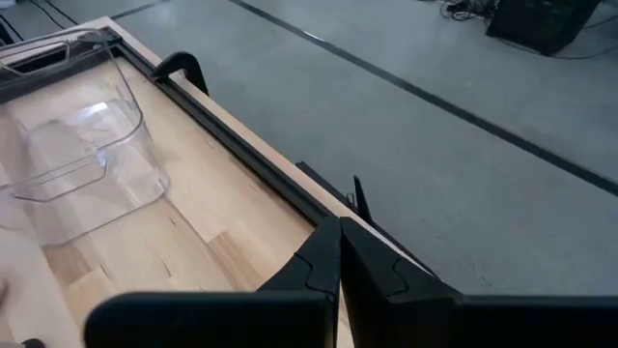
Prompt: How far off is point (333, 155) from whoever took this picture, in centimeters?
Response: 154.4cm.

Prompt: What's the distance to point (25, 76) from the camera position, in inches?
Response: 20.2in.

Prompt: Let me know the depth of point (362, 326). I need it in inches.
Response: 2.9in.

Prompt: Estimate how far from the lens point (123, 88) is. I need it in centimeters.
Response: 51.1cm.

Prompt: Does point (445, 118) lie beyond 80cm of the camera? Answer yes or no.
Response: Yes.

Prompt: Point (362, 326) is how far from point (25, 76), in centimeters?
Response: 67.9cm.

